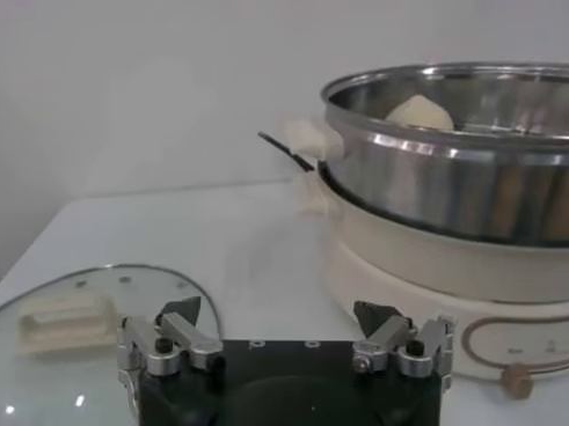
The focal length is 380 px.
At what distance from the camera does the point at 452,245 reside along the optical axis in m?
0.262

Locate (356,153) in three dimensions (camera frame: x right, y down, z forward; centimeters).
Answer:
(5.2, -4.4, 28.4)

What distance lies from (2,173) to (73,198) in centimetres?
12.0

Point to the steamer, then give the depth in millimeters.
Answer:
[489,174], 231 millimeters

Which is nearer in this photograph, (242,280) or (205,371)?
(205,371)

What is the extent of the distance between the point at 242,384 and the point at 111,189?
607 mm

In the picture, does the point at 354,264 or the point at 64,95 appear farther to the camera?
the point at 64,95

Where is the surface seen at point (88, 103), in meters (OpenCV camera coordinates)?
(-0.314, -0.175, 0.588)

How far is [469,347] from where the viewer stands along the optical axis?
0.296 m

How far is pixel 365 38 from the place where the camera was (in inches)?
23.40

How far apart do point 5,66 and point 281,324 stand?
1.840 ft

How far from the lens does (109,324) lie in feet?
1.129

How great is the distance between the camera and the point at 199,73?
59.0 centimetres

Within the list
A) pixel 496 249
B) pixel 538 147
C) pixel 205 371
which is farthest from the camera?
pixel 496 249

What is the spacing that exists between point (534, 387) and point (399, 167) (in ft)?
0.723

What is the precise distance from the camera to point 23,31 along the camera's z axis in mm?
530

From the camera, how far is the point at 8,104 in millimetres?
571

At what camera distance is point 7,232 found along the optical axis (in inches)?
26.24
